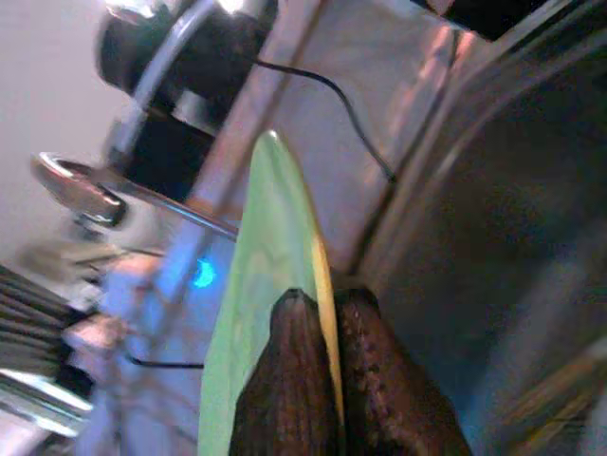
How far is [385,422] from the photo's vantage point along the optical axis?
60 mm

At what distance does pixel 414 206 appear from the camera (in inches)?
16.27

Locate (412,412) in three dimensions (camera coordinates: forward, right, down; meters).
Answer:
(0.061, 0.018, 0.030)

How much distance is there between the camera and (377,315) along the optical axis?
79 millimetres

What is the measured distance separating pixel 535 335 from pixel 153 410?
46.8cm

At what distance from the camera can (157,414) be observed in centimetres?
49.4

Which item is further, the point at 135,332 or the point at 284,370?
the point at 135,332

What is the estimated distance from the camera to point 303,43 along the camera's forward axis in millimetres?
477

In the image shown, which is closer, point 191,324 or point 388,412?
point 388,412

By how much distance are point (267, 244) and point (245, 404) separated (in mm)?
85

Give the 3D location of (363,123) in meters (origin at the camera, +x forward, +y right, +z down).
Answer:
(0.500, 0.080, -0.133)

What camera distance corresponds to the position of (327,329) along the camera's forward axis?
7.6 centimetres

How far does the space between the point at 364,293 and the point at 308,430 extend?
34mm

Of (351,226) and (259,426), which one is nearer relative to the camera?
(259,426)

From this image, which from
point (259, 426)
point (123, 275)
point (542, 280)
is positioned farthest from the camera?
point (123, 275)

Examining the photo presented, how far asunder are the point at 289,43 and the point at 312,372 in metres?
0.47

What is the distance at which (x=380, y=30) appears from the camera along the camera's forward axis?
48.9 cm

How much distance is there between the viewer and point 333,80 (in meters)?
0.49

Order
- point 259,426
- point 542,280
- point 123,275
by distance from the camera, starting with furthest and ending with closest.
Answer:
point 123,275
point 542,280
point 259,426

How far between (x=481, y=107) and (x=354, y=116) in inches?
6.50

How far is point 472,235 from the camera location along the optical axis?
40.4 centimetres

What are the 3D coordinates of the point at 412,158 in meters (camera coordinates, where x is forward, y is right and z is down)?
(0.464, 0.134, -0.081)
